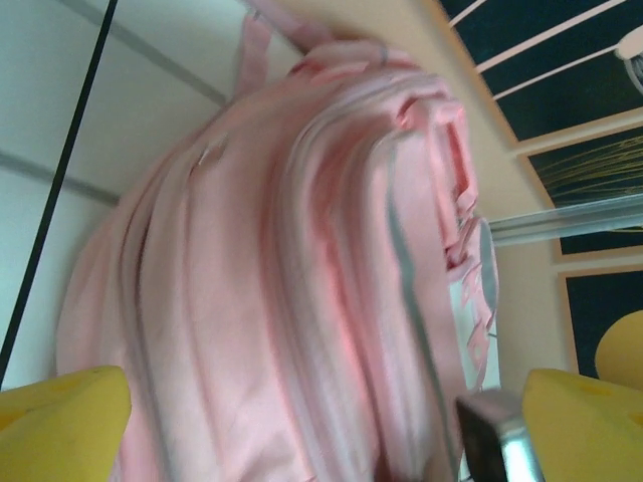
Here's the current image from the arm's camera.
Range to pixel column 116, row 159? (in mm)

219 millimeters

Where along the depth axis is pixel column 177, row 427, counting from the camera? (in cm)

14.1 centimeters

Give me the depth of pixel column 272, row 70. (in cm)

33.3 centimeters

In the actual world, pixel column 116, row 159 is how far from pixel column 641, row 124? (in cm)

58.6 centimeters

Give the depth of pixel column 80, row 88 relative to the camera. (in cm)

20.9 centimeters

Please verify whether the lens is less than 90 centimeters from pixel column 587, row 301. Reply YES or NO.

YES

